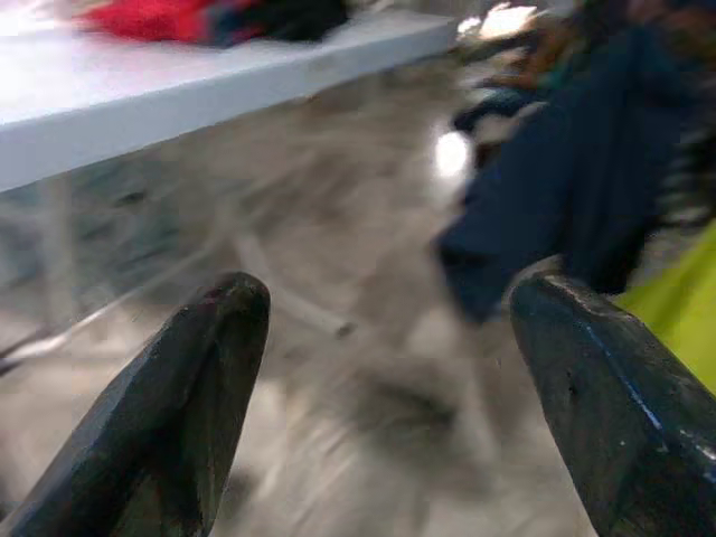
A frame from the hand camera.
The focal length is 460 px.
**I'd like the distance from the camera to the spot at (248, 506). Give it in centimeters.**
80.5

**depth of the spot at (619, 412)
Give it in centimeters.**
6.2

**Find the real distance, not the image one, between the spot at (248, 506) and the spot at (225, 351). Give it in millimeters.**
857

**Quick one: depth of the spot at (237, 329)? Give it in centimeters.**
8.0

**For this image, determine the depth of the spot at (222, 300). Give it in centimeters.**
7.8

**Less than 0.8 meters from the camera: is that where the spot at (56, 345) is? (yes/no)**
No.

